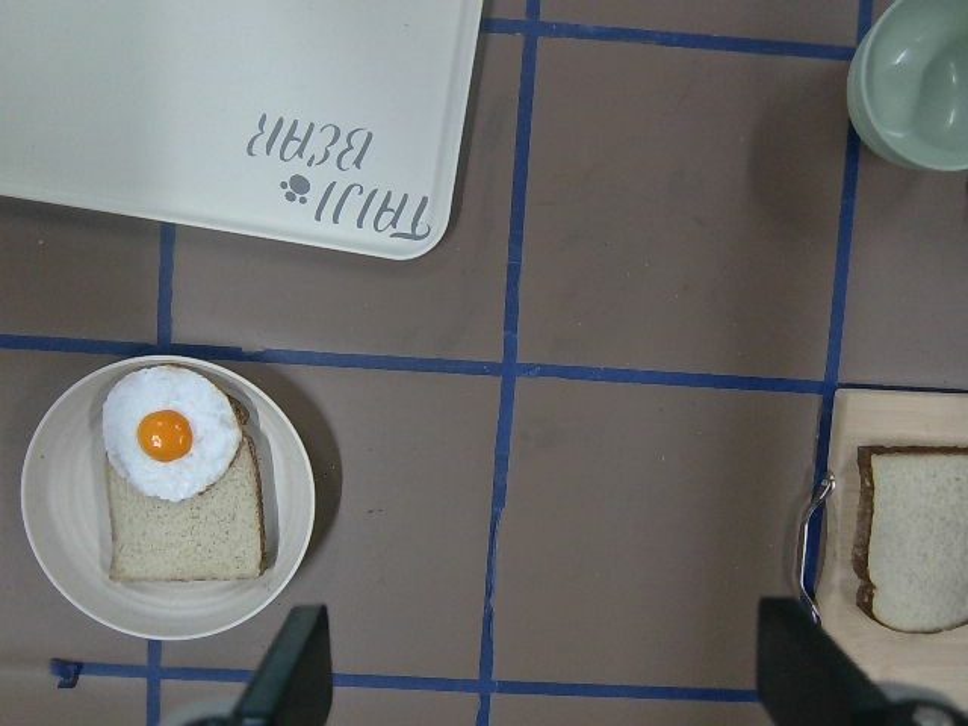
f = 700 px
Give three numbers, x, y, z, in cm: the position of the bread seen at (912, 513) relative to the camera, with axes x right, y down, z forward.

(30.2, 11.2, 50.1)

In cm, what is the displacement from the camera's optical center to the fried egg? Use the axes x right, y down, z forward.

(-21.6, 5.2, 47.2)

